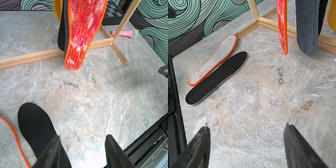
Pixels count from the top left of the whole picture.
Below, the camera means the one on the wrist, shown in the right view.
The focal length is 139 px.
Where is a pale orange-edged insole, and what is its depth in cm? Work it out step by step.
Pixel: (214, 60)
Edges: (191, 85), (236, 37)
Apparent size = √((236 - 191)² + (85 - 37)²) = 66 px
Real size ≈ 24.9 cm
Depth = focal length × real size / apparent size = 139 × 24.9 / 66 = 52.4 cm
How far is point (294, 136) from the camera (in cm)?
8.8
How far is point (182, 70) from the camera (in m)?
0.585
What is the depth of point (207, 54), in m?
0.604
